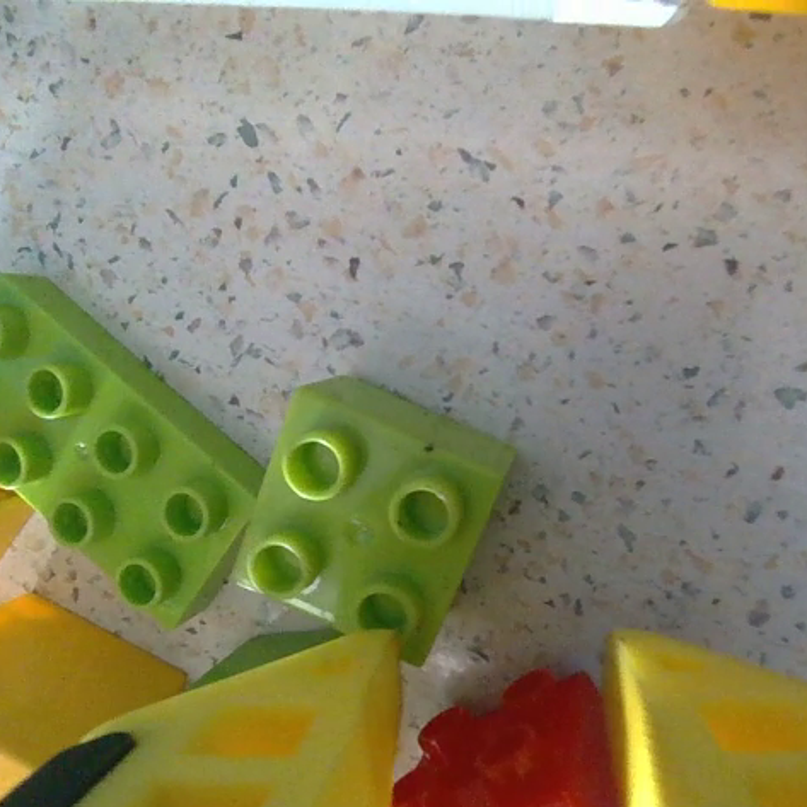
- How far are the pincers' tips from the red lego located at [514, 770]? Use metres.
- 0.013 m
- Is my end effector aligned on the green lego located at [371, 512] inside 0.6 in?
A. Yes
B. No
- B
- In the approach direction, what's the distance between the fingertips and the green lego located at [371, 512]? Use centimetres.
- 1.0 cm
